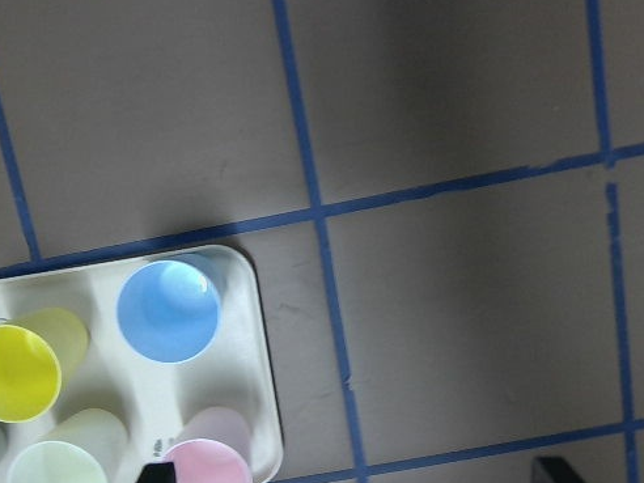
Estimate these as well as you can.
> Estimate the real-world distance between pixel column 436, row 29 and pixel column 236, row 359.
32 cm
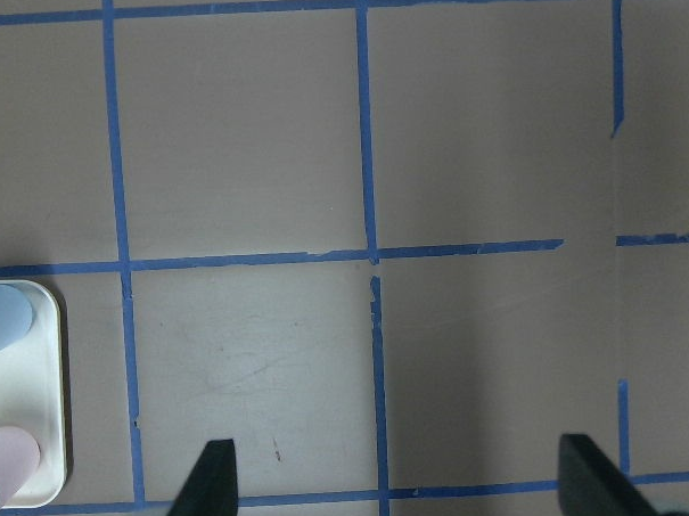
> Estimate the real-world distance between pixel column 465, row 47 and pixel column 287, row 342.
33 cm
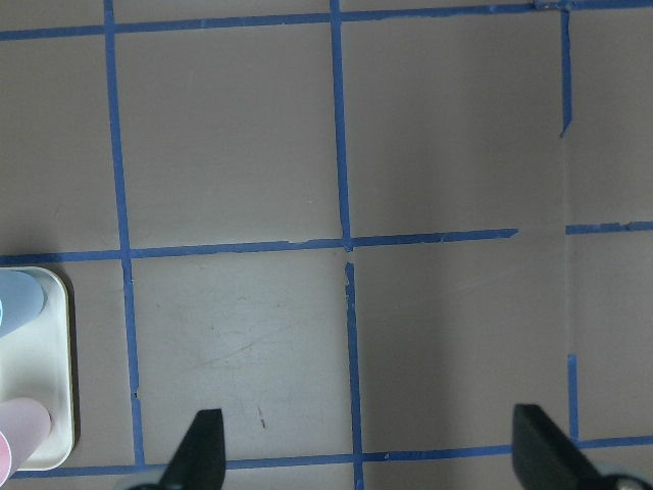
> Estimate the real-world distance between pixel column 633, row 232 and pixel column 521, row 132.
16 cm
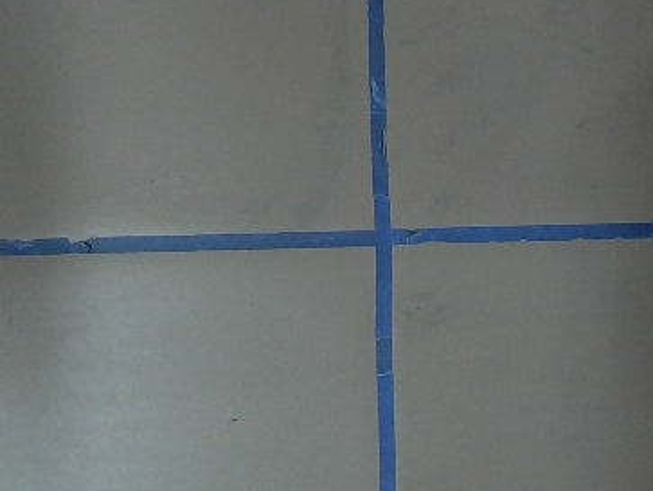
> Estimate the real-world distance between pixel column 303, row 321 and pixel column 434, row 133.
14 cm
